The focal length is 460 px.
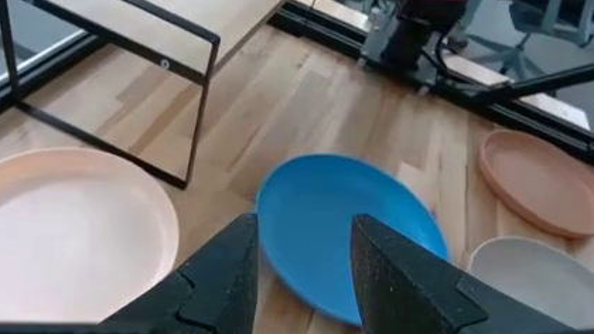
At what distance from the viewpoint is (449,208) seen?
0.564 m

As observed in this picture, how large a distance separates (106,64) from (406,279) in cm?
56.1

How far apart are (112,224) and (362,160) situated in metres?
0.309

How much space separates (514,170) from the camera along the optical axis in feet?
2.182

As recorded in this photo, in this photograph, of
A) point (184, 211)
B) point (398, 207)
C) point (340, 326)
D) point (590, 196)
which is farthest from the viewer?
point (590, 196)

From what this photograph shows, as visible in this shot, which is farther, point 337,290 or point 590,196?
point 590,196

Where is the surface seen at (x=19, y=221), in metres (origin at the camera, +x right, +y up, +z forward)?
(-0.235, -0.046, 0.373)

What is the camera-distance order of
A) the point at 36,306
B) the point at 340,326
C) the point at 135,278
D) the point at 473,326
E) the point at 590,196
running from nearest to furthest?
the point at 473,326 < the point at 36,306 < the point at 135,278 < the point at 340,326 < the point at 590,196

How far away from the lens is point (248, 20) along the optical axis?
0.432 m

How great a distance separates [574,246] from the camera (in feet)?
1.930

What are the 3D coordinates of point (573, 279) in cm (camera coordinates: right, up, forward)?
(30.0, -12.2, 51.7)

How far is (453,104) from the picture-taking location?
0.752 meters

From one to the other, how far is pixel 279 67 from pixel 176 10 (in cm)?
27.8

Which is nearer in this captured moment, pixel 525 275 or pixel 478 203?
pixel 525 275

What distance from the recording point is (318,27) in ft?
2.500

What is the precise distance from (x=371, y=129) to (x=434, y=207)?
138 mm

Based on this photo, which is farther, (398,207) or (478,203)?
(478,203)

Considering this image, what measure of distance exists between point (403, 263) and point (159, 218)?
0.367 meters

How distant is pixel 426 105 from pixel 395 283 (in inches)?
26.70

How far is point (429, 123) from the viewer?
2.257ft

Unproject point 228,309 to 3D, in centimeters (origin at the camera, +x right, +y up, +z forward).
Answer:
(-1.0, -2.0, 6.4)

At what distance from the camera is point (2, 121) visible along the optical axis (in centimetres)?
44.0

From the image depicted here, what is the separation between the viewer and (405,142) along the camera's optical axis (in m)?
0.633
